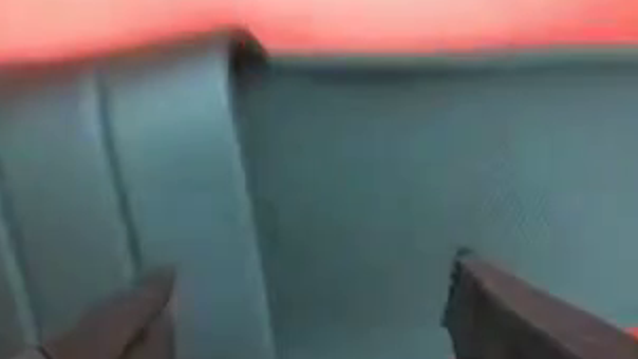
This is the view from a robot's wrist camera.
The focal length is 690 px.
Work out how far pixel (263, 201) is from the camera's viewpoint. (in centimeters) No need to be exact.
19
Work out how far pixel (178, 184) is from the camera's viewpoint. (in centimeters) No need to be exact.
15
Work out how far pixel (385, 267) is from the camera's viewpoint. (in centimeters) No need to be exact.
20
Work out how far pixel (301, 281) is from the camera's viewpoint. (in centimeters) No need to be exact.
20
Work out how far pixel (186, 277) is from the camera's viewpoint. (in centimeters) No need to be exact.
15
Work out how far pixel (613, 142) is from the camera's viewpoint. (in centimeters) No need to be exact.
20
